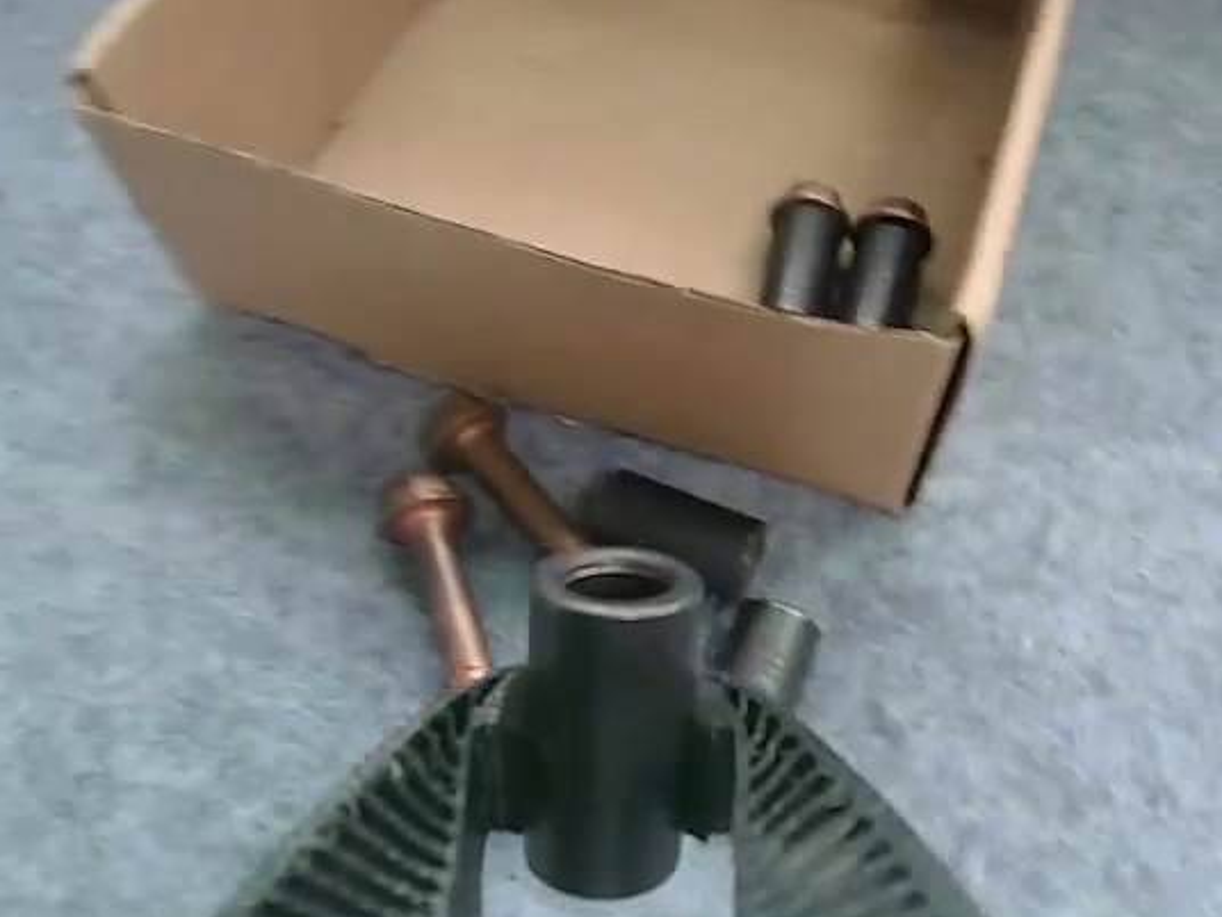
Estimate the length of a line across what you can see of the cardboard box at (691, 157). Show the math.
Actual size: about 18.0 cm
Opposite edges: (117, 5), (1007, 241)
Size in the image = sqrt((1007 - 117)^2 + (241 - 5)^2) = 921 px
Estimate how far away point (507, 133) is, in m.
0.288
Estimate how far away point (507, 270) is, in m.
0.192
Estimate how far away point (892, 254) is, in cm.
24.2
